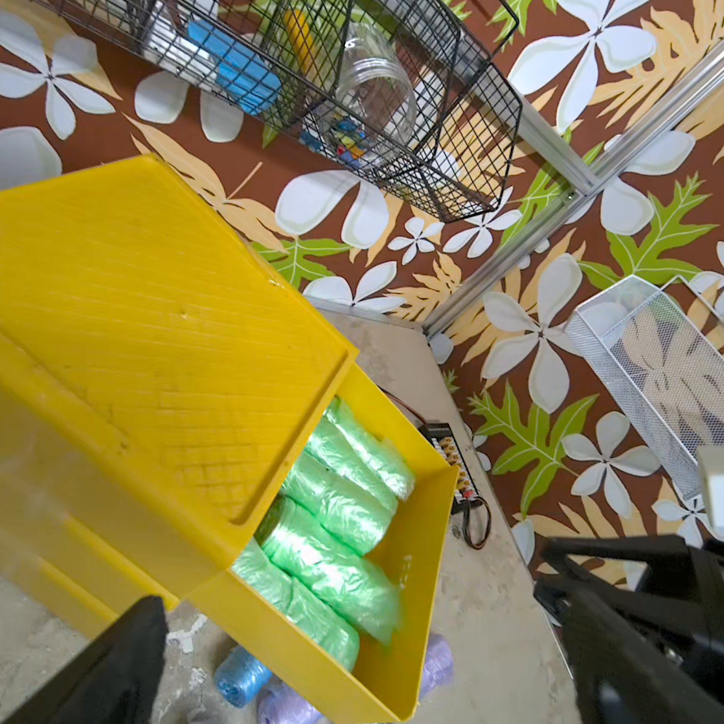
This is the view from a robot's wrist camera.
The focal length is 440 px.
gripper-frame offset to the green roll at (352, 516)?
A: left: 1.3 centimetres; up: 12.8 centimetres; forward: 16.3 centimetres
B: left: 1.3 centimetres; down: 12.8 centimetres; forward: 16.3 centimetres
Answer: B
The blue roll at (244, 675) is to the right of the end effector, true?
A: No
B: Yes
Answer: A
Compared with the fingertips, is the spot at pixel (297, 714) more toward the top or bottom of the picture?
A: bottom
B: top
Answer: A
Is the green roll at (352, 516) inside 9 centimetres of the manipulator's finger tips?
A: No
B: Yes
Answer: A
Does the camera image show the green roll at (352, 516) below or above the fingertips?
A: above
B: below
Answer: A
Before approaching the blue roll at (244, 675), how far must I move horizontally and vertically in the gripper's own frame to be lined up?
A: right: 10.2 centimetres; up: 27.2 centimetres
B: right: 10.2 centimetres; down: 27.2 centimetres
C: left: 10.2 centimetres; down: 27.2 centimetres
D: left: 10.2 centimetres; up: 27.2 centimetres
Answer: C
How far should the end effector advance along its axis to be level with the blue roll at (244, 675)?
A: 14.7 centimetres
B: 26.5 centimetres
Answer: A
